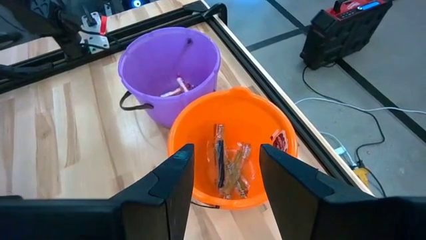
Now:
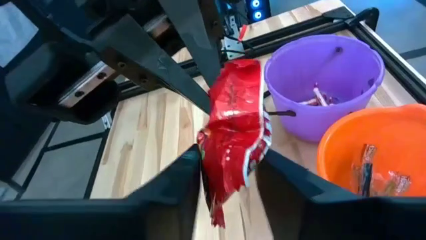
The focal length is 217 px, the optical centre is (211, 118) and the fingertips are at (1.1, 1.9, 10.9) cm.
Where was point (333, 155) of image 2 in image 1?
[188, 138]
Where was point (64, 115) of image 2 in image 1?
out of view
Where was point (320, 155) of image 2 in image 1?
[171, 142]
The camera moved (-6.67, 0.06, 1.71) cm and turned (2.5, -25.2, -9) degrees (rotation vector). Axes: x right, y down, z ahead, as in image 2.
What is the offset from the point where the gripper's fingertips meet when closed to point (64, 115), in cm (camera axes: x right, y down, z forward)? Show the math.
In image 1: out of view, so can't triangulate
Depth by eye ≈ 14.9 cm
Right of the camera = (x - centre x) · depth / focal length = (64 - 211) · 14.9 / 217 = -10.1 cm
Down from the camera = (y - centre y) · depth / focal length = (115 - 118) · 14.9 / 217 = -0.2 cm
From the fingertips = (right, down, depth) - fingertips = (-10.1, -0.2, 14.9) - (1.1, 1.9, 10.9) = (-11.2, -2.1, 4.0) cm
Between the fingers? no
